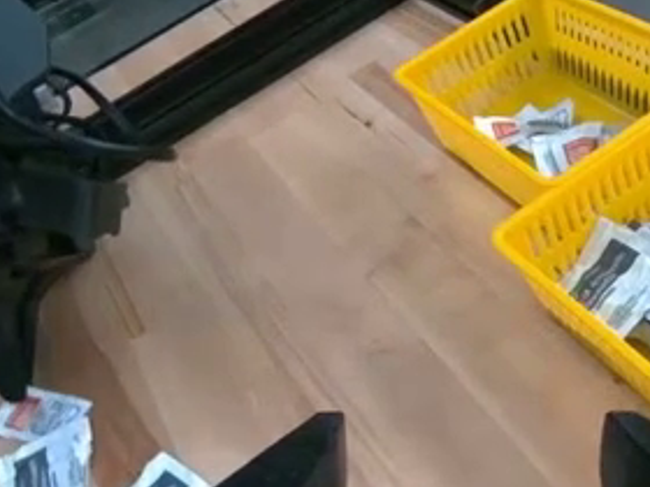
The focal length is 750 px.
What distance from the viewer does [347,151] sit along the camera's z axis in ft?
1.691

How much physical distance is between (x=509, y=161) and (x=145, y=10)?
3.355 meters

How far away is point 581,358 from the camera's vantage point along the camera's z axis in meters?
0.335

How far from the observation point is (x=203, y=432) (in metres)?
0.392

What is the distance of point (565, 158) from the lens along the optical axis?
410 millimetres

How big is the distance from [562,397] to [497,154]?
12.6 centimetres

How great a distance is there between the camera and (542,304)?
1.196 feet

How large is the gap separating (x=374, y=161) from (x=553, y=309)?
197mm

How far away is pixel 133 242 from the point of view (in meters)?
0.534

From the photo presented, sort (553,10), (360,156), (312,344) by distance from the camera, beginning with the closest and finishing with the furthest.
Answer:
(312,344), (553,10), (360,156)

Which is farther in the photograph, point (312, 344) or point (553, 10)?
point (553, 10)

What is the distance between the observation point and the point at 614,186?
1.131ft

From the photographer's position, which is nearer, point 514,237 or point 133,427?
point 514,237

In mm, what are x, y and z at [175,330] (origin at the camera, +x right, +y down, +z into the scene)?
(-87, 52, 456)

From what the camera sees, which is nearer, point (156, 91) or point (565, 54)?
point (565, 54)

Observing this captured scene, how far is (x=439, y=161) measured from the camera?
1.546 ft

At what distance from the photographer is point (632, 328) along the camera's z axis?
0.304 m

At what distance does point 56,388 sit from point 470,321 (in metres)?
0.251

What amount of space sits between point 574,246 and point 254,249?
0.209 metres

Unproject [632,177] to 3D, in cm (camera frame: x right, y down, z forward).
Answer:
(14.7, -3.2, 34.7)

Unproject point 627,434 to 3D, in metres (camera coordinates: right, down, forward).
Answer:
(0.038, 0.024, 0.089)

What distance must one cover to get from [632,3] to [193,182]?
1.881m

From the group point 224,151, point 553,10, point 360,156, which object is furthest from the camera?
point 224,151
